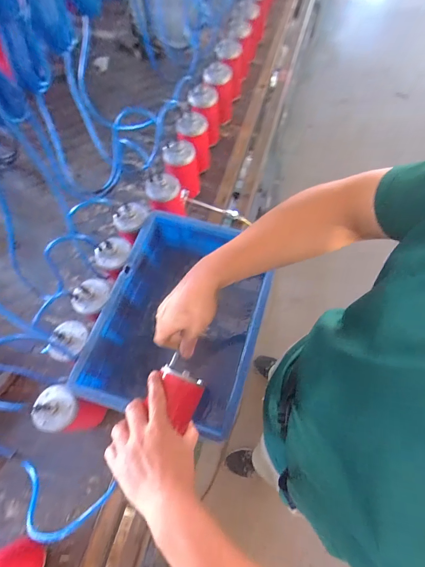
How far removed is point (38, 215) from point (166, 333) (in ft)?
2.03

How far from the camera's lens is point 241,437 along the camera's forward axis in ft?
4.14

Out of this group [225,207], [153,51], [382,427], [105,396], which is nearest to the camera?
[382,427]

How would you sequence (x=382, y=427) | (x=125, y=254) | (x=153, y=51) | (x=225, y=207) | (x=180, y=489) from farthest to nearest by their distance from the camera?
(x=153, y=51), (x=225, y=207), (x=125, y=254), (x=180, y=489), (x=382, y=427)

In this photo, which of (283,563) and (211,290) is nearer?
(211,290)

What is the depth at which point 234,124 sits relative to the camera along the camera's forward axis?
96.3 cm

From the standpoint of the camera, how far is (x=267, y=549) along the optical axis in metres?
1.08

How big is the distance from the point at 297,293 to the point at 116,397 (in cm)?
116.3

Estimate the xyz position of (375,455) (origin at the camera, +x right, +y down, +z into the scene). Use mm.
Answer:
(140, 148, 238)

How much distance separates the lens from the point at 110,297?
0.59 meters

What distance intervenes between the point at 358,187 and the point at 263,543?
1357mm

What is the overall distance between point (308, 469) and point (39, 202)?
0.89 metres

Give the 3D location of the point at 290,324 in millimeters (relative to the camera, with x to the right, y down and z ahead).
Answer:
(406, 218, 1500)

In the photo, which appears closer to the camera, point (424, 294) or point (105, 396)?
point (424, 294)

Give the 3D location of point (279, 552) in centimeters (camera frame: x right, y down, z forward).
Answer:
(26.4, 105.4, 108.0)

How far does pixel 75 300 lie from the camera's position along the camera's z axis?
0.58 metres

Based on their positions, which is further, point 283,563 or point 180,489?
point 283,563

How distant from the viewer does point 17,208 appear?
845mm

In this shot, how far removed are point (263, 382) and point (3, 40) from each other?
1.34 metres

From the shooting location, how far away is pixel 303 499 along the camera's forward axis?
35.7 centimetres

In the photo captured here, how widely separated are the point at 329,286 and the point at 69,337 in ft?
4.15

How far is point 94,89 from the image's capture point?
1177 mm

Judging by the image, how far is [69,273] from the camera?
78.4 centimetres
